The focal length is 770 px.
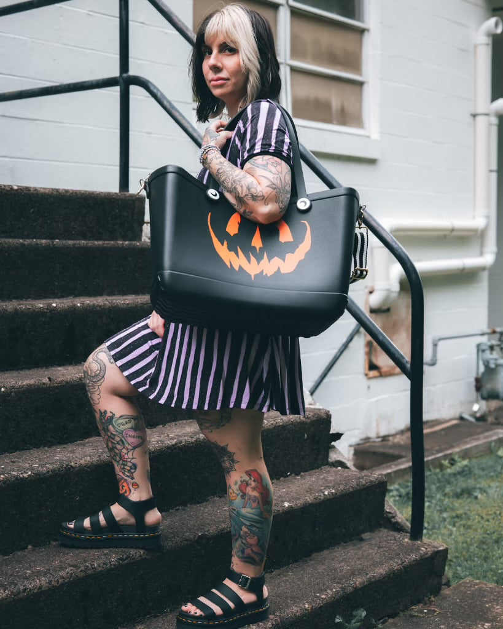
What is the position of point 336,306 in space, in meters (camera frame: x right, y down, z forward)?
(0.20, -0.02, 1.79)

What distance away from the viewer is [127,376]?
208cm

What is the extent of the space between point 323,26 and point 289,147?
3.62 m

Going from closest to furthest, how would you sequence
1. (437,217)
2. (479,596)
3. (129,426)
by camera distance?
(129,426) → (479,596) → (437,217)

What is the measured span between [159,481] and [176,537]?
23cm

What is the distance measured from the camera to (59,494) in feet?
7.39

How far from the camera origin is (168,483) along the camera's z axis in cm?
249

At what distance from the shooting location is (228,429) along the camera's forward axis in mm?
2016

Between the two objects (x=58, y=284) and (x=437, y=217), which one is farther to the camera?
(x=437, y=217)

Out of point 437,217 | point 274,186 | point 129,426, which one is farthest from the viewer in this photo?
point 437,217

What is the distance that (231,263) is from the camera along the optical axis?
1.78 metres

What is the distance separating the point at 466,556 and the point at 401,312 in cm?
242

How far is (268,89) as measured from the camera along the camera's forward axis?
6.49 feet

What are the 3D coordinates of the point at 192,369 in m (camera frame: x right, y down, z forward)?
(-0.15, 0.14, 1.96)

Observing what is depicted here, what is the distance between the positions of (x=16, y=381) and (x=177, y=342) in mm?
744

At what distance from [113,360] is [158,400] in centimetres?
21

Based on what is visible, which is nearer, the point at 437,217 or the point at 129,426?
the point at 129,426

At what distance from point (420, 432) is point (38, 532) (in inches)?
52.8

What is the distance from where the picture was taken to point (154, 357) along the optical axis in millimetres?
2086

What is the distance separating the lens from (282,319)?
1772mm

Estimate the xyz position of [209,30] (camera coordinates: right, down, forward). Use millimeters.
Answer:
(-106, -722, 1946)

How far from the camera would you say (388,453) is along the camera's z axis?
493 cm

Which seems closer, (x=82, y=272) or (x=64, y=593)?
(x=64, y=593)
